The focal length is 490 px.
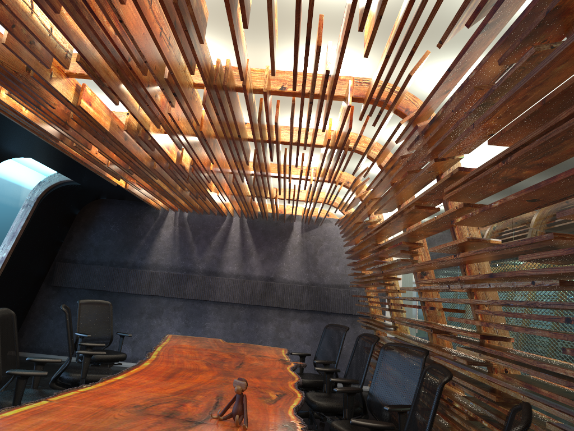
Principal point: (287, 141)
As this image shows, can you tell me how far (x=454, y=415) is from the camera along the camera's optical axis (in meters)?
3.78

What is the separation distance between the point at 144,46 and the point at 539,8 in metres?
2.23

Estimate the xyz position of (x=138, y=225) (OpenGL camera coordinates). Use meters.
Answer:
(-2.97, -1.68, -9.86)

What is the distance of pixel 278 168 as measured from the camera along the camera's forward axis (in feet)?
18.3

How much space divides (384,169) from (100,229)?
7.18m

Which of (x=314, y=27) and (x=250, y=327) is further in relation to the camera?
(x=250, y=327)

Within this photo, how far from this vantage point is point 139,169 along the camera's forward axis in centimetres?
651

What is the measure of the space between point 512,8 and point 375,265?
15.5 feet

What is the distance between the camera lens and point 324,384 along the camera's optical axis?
6.01 metres

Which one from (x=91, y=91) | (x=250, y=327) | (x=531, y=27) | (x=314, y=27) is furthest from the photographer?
(x=250, y=327)

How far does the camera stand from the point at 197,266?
964cm

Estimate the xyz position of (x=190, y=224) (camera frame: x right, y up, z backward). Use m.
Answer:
(-1.93, -1.67, -9.87)

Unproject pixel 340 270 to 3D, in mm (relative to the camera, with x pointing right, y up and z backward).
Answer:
(1048, -2523, -9620)

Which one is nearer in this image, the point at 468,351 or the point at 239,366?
the point at 468,351

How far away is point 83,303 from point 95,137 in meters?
3.11

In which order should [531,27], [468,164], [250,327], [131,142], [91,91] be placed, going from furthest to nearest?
[250,327] → [468,164] → [131,142] → [91,91] → [531,27]

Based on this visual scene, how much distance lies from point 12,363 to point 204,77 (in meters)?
3.00

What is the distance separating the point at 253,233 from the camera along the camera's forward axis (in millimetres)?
9823

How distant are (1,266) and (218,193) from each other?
383cm

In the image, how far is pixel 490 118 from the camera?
245 centimetres

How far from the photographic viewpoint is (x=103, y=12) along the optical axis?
2.64 m

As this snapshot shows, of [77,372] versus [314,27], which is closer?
[314,27]

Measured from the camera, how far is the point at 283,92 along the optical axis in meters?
3.92
